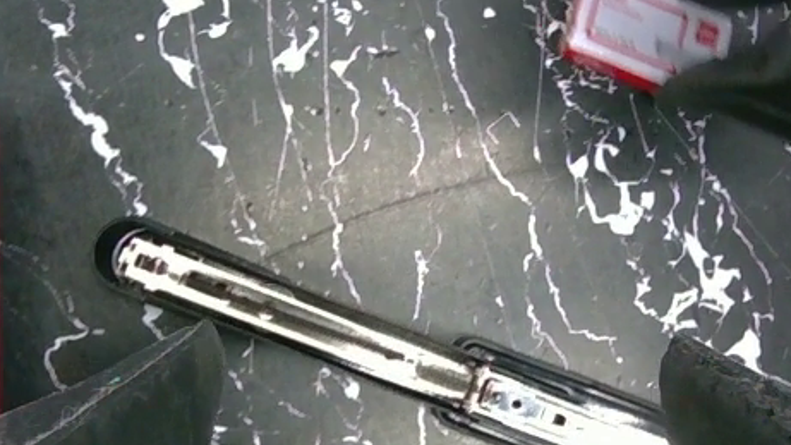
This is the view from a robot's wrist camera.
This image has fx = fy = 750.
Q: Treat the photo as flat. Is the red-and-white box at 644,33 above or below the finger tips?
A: Above.
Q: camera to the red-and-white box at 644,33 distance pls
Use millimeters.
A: About 308 mm.
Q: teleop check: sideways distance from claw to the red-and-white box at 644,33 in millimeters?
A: 85 mm right.
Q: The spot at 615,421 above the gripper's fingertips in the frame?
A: No.
